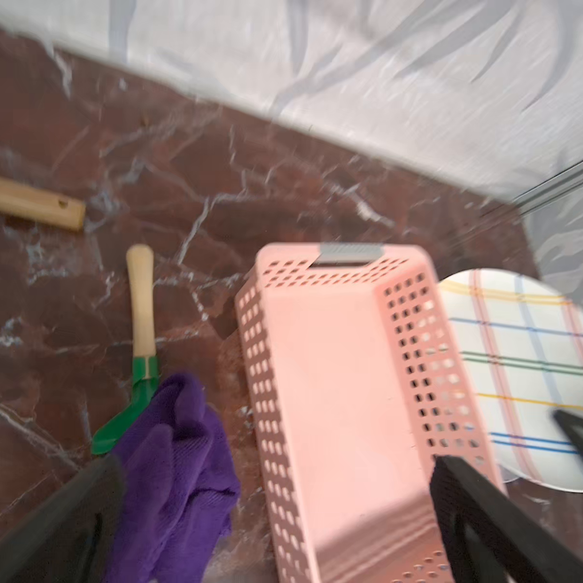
Prompt: How far do I shift left or right to line up with the purple cloth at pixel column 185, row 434?
A: left by 6.0 cm
B: right by 6.0 cm
Response: A: left by 6.0 cm

Prompt: Is the purple cloth beyond where the jaws end up after a 6 cm advance along their pointing direction?
A: No
B: Yes
Response: B: Yes

